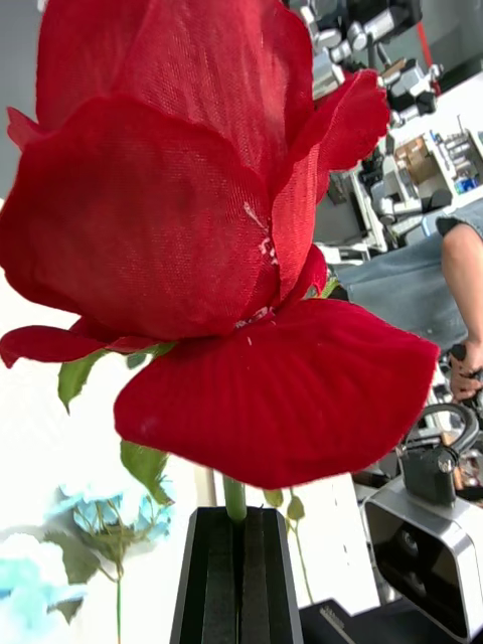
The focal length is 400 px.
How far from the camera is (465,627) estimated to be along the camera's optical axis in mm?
137

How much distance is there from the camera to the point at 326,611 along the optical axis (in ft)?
0.588

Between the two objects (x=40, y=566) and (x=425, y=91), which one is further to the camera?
(x=425, y=91)

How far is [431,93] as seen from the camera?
3.090 metres

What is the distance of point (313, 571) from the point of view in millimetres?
677

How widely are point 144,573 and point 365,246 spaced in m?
1.989

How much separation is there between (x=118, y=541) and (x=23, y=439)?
0.502ft

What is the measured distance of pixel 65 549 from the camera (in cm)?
37.8

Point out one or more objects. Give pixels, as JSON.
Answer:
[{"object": "woven-cloth red rose", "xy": [201, 232]}]

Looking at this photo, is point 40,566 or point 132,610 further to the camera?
point 132,610

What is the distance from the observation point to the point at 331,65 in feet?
7.524

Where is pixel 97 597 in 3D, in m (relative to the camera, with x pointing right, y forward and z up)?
(-0.141, 0.387, -0.273)

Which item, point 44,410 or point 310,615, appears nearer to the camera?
point 310,615

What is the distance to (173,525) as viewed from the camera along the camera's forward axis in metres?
0.493

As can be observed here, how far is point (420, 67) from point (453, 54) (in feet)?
7.301

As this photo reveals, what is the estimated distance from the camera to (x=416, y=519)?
0.144 m

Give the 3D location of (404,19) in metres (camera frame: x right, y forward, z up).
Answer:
(0.875, 2.074, 1.612)

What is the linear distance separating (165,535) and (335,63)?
2.690 meters
